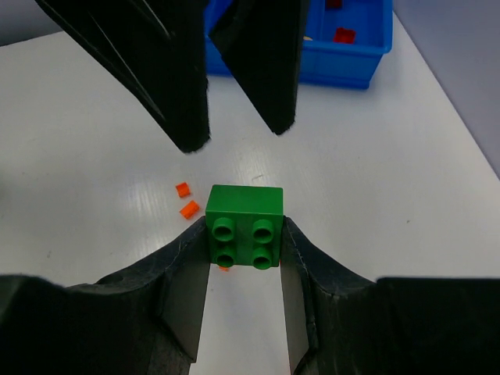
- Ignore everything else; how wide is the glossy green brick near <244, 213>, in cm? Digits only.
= 3
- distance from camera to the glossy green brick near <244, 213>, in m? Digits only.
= 0.12
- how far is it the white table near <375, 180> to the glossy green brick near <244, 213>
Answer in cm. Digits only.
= 35
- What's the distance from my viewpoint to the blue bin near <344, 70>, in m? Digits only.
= 0.44
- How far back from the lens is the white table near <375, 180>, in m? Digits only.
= 0.42
